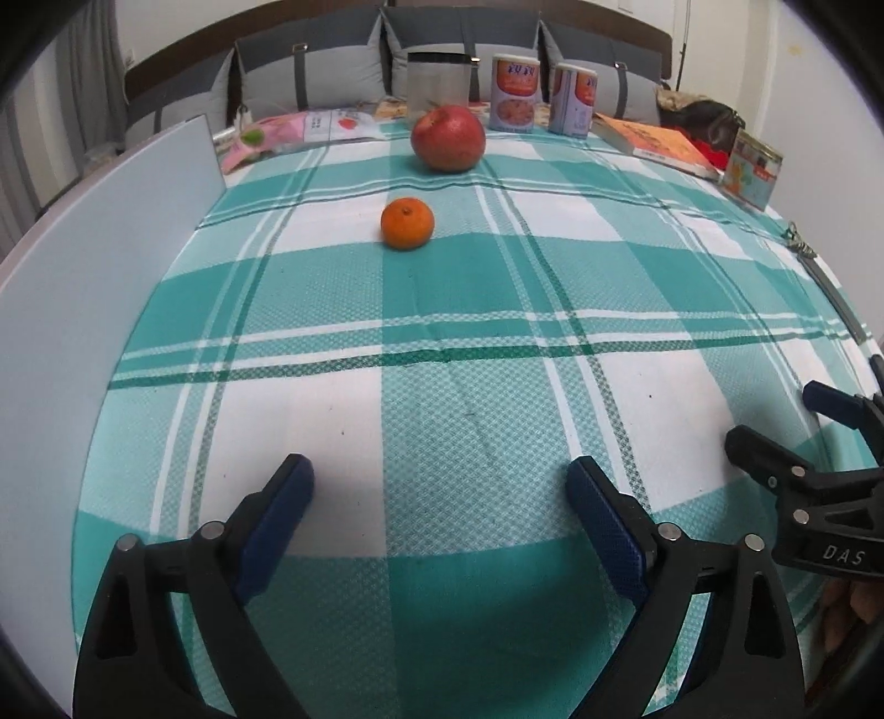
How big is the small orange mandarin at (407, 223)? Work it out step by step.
Physical size ≈ 3.2 cm
Edge pixels: (379, 223), (435, 223)
Size in pixels = 435 − 379 = 56 px
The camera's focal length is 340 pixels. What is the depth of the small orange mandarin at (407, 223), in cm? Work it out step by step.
Depth = focal length × physical size / size in pixels = 340 × 3.2 / 56 = 19.4 cm
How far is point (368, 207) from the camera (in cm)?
23.3
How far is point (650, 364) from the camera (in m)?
0.143
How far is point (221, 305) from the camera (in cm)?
17.1
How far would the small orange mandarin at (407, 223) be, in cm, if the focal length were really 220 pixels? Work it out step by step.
Depth = focal length × physical size / size in pixels = 220 × 3.2 / 56 = 12.6 cm
